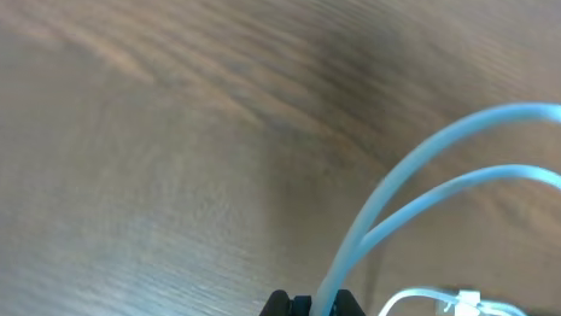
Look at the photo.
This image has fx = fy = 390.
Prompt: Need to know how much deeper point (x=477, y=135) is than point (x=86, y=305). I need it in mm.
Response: 46 millimeters

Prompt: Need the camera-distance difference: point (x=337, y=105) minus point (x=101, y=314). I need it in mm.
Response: 42 millimeters

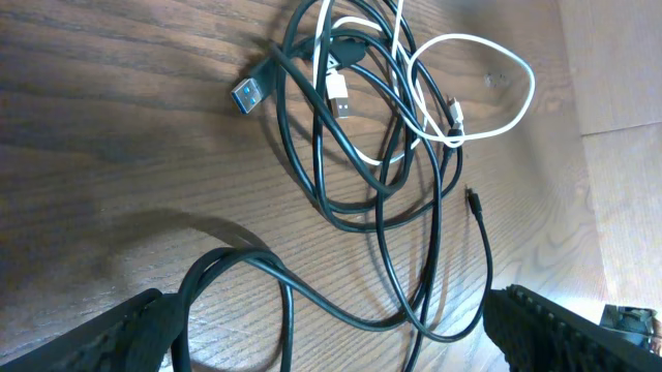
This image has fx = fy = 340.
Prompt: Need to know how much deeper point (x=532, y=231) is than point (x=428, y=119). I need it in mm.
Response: 185 millimeters

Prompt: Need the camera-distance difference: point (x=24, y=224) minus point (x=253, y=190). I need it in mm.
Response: -59 millimeters

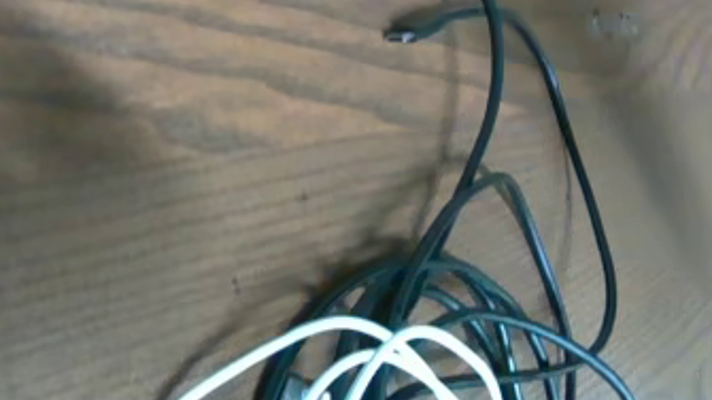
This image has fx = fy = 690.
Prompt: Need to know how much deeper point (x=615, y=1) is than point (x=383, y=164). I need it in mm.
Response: 215 millimeters

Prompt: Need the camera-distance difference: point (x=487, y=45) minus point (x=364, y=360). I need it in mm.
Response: 129 millimeters

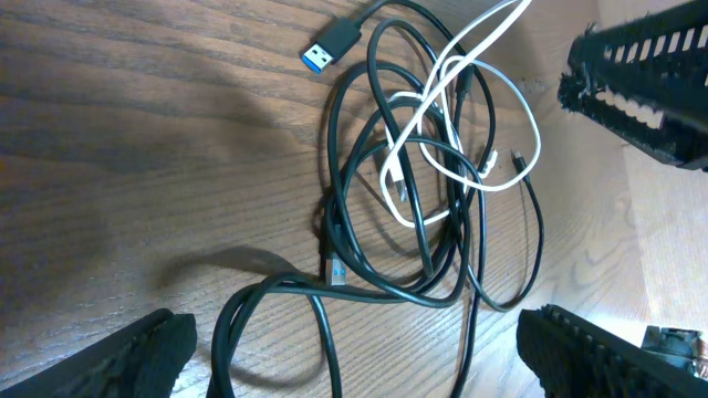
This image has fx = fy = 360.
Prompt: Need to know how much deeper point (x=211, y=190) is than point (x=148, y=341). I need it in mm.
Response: 66 millimeters

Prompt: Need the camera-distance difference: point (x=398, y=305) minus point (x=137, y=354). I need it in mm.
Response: 141 millimeters

